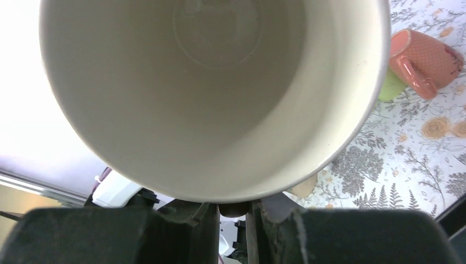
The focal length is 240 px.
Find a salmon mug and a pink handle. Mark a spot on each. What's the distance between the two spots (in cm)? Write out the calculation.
Salmon mug: at (426, 62), depth ≈ 37.6 cm
Pink handle: at (424, 87), depth ≈ 37.5 cm
Gap in the image plane ≈ 4.0 cm
Depth gap = 37.6 - 37.5 = 0.1 cm
Total distance = sqrt(gap in the image plane^2 + depth gap^2) = sqrt(4.0^2 + 0.1^2) = 4.0 cm
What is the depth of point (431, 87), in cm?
38.8
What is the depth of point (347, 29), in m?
0.066
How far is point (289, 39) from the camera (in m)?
0.103
